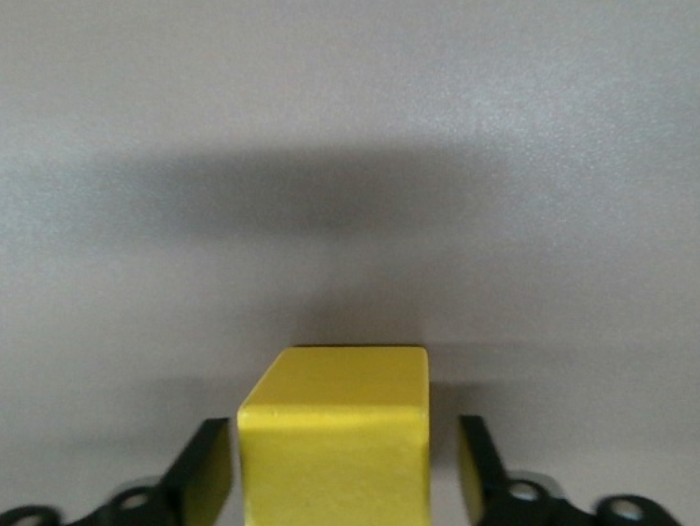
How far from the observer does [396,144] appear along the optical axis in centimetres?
16.4

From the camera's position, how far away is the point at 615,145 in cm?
15.5

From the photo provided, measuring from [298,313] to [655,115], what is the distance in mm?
129

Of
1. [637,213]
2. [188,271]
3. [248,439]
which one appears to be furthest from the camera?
[188,271]

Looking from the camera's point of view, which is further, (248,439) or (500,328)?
(500,328)

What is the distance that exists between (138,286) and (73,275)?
0.02 meters

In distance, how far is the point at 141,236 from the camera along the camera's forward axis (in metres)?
0.18

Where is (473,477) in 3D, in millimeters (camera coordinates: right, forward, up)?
(31, 130, -53)

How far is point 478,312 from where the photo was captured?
0.17 metres

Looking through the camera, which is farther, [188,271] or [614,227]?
[188,271]

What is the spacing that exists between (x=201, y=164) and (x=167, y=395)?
82 mm

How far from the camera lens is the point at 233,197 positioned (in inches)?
6.86

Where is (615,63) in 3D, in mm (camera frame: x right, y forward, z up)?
(80, 151, 60)

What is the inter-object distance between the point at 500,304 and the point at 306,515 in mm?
85

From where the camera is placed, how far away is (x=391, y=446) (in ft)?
0.42

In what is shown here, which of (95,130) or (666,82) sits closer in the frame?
(666,82)

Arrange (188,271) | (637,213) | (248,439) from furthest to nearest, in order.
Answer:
(188,271)
(637,213)
(248,439)

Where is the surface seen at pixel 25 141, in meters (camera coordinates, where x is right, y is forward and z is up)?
(-0.110, 0.181, 0.041)

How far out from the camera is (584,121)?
0.510 feet

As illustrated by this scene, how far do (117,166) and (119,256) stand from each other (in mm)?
31

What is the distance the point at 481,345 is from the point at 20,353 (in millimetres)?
163

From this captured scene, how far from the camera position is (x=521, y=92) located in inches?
6.16

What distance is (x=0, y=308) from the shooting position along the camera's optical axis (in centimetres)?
19.2
